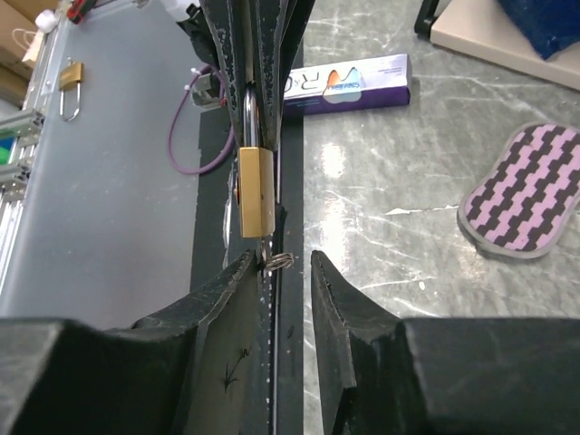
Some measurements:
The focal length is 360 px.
Q1. Give a pixel on a padlock, and its distance along the optical axis in m.
A1. 256,190, 0.12 m

Q2. Estimate the camera's range to the spot at pixel 532,88. (Unit: m) A rough figure will do.
A2. 0.40 m.

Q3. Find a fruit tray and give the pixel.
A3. Not in this picture.

